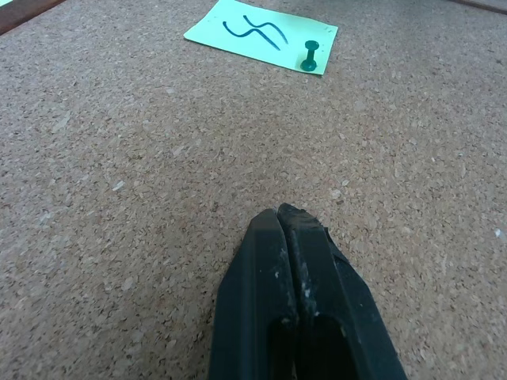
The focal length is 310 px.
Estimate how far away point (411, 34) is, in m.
0.185
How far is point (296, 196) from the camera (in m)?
0.112
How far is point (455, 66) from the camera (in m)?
0.169
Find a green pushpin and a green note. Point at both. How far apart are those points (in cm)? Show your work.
Green pushpin: at (309, 65), depth ≈ 15.4 cm
Green note: at (273, 37), depth ≈ 17.2 cm
Offset across the image ≈ 2.8 cm
Depth offset = 17.2 - 15.4 = 1.8 cm
Straight-line distance = √(offset across the image² + depth offset²) = √(2.8² + 1.8²) = 3.3 cm
